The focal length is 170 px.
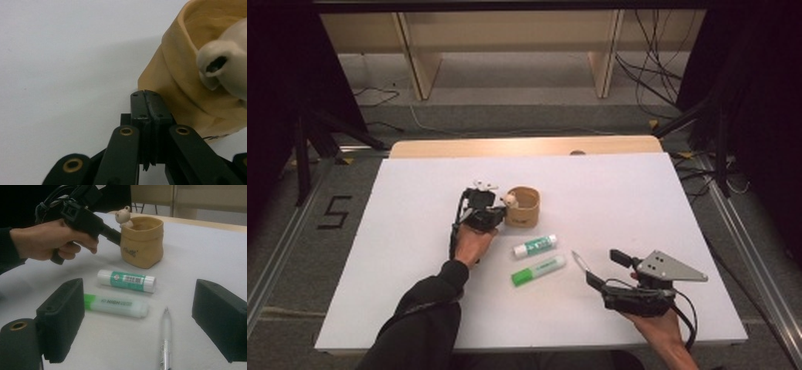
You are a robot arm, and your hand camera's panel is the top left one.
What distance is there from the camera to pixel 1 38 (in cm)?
16.4

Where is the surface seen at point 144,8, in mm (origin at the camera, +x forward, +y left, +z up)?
(208, -27, 105)

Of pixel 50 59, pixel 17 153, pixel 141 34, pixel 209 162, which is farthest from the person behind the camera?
pixel 141 34

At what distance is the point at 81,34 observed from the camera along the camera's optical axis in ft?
0.577

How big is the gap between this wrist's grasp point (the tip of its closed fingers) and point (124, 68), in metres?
0.057

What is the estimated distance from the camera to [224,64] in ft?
0.162

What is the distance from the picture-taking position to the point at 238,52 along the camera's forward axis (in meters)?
0.046

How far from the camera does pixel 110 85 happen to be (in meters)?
0.149

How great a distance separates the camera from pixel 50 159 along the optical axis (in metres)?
0.116

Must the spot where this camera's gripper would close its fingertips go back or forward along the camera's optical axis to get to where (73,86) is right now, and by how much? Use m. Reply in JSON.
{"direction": "forward", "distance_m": 0.032}

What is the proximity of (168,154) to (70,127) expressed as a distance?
84 millimetres

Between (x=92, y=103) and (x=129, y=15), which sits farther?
(x=129, y=15)

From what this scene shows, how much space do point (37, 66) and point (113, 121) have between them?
0.279 ft

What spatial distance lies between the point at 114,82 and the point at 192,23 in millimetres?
83

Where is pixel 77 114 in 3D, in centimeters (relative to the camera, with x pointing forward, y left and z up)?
(13.3, 3.6, -1.7)

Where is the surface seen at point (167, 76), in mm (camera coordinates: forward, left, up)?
(81, -22, 8)

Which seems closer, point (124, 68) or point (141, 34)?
point (124, 68)

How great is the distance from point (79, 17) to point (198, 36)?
144 mm

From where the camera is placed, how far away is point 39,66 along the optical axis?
15.2 centimetres

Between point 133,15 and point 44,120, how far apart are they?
15.2cm

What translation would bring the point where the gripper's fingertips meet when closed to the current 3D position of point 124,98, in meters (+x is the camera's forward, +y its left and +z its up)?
(0.031, 0.013, 0.003)

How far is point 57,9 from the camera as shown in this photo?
0.628 feet

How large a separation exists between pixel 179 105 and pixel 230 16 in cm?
5.2

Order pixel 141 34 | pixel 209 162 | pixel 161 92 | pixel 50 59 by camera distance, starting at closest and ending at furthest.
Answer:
pixel 209 162 → pixel 161 92 → pixel 50 59 → pixel 141 34

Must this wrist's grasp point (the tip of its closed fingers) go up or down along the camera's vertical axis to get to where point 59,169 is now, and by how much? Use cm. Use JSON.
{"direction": "down", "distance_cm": 1.8}

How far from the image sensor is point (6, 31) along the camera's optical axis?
16.8 centimetres

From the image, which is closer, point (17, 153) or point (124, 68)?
point (17, 153)
